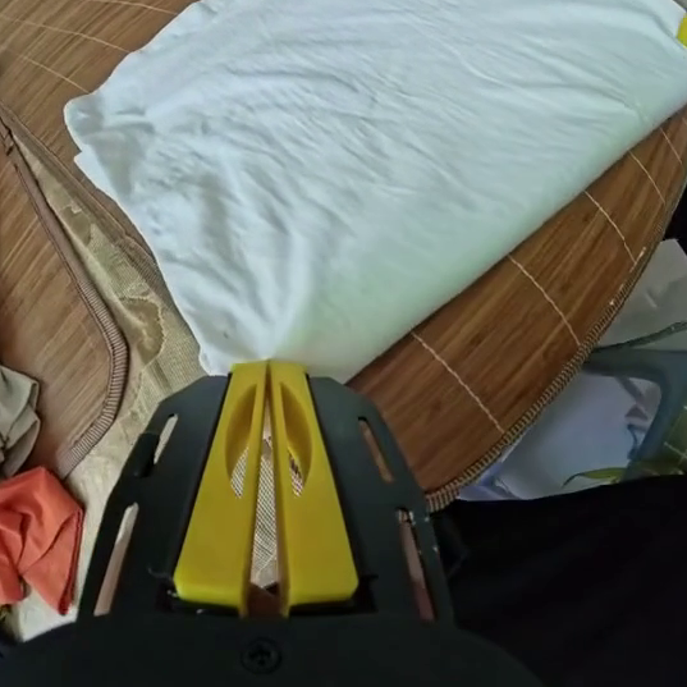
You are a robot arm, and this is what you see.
**Question:** How far are the surface at 287,315 and the surface at 425,95 from each other? No need to be exact.
**Answer:** The distance is about 18cm.

**Question:** What's the depth to the surface at 287,315? No need to be exact.
**Answer:** 18cm.

**Question:** Is the surface at 481,156 more than 40cm from where the picture was taken?
**Answer:** No.

